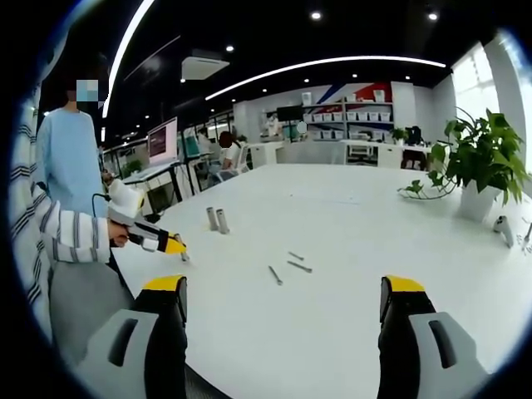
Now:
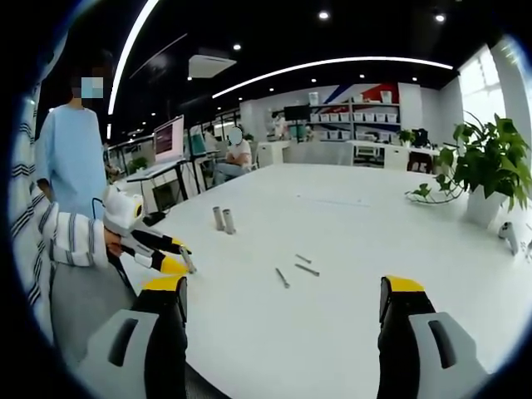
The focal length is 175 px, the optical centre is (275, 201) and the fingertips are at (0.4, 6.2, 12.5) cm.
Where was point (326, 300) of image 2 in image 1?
[320, 297]
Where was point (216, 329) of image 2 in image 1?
[213, 327]
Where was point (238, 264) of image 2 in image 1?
[233, 263]
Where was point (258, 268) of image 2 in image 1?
[252, 266]
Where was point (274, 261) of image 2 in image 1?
[267, 259]
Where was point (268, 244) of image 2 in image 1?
[262, 243]
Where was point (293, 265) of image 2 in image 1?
[286, 262]
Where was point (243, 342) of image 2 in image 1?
[240, 340]
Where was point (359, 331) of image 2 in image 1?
[358, 330]
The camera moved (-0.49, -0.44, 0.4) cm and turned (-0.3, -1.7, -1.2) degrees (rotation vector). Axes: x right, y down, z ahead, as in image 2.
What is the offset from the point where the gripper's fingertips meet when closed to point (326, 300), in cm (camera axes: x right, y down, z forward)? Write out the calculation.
In image 1: (320, 297)
Lens distortion: too large to triangulate
Depth: about 22.8 cm
Right of the camera: about 7.7 cm
Down from the camera: about 15.1 cm
Offset = (right, down, depth) - fingertips = (7.7, 15.1, 22.8) - (0.4, 6.2, 12.5) = (7.3, 8.9, 10.3) cm
Would the fingertips close on that exact spot? no
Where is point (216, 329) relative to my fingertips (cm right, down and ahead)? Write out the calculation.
In image 1: (213, 327)
Lens distortion: too large to triangulate
Depth: about 19.1 cm
Right of the camera: about -8.5 cm
Down from the camera: about 18.5 cm
Offset = (right, down, depth) - fingertips = (-8.5, 18.5, 19.1) - (0.4, 6.2, 12.5) = (-8.9, 12.3, 6.6) cm
Would the fingertips close on that exact spot? no
